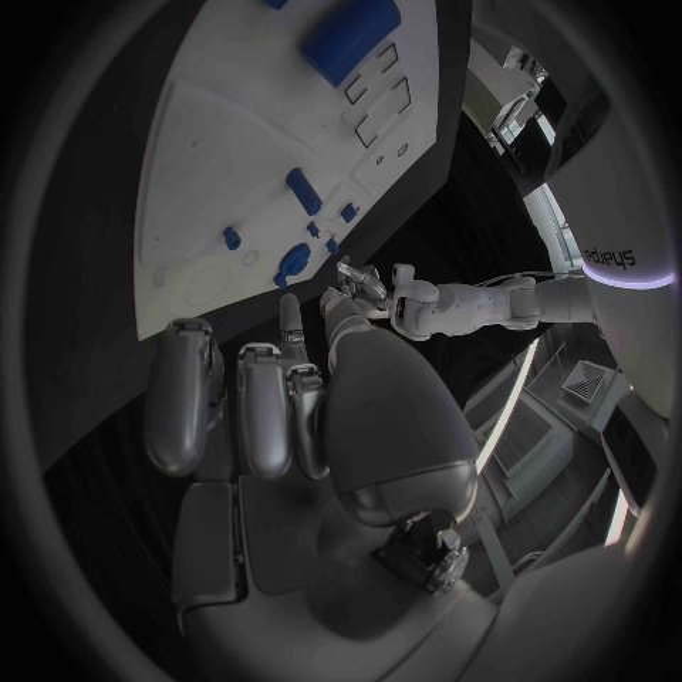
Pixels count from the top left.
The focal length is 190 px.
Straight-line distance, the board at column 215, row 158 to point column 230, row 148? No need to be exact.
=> That's roughly 1 centimeter.
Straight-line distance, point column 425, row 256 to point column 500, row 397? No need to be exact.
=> That's roughly 204 centimeters.
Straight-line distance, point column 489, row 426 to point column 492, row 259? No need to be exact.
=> That's roughly 154 centimeters.
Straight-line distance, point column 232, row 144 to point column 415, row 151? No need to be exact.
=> That's roughly 31 centimeters.
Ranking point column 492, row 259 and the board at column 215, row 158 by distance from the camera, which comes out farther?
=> Point column 492, row 259, by depth.
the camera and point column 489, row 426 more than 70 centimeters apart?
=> Yes
